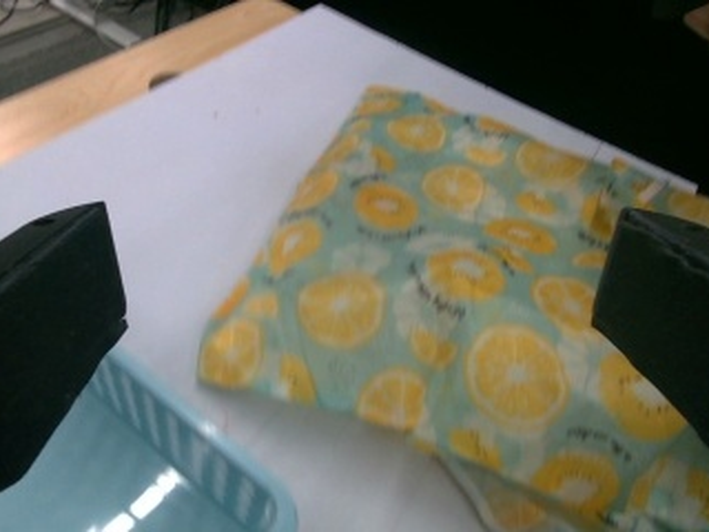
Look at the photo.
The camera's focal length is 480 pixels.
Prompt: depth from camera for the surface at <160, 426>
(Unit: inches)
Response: It's roughly 9.0 inches from the lens.

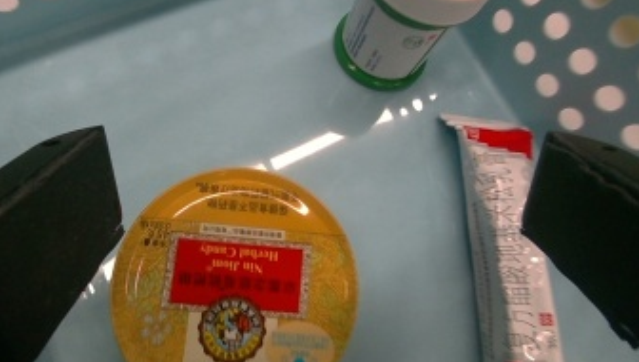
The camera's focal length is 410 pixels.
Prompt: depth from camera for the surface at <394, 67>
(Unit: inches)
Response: It's roughly 6.1 inches from the lens.

